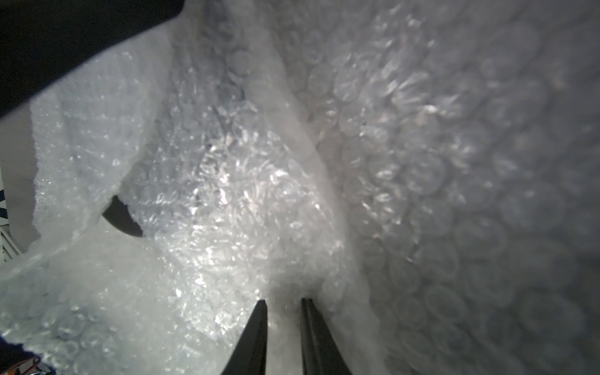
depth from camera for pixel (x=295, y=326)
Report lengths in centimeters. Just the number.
8.9
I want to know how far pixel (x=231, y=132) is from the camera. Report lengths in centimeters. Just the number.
8.0
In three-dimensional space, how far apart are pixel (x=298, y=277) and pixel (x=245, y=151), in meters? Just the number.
0.051
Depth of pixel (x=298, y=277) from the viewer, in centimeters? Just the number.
8.4
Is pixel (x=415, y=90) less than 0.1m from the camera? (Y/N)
Y
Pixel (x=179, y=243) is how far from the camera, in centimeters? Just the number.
10.1
